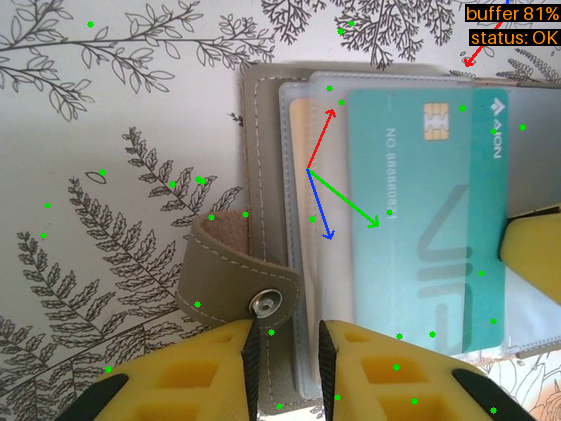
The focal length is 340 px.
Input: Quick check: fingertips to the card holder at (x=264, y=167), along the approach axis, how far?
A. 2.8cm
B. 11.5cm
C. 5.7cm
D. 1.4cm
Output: A.
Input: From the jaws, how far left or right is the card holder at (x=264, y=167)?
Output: Left 0.8cm.
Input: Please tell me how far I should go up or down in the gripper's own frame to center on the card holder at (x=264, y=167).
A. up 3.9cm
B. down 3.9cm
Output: A.
